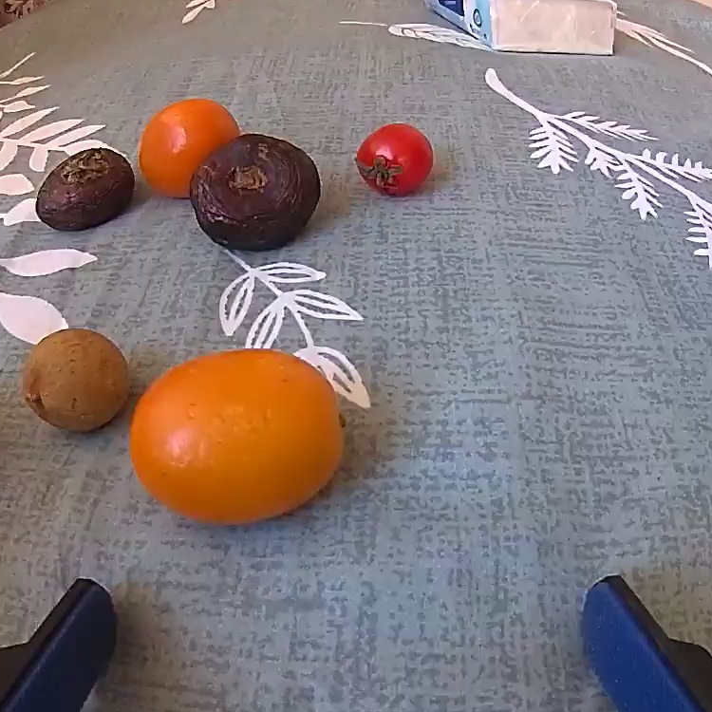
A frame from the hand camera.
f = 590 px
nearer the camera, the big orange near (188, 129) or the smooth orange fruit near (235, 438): The smooth orange fruit.
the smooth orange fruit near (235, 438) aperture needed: 4 cm.
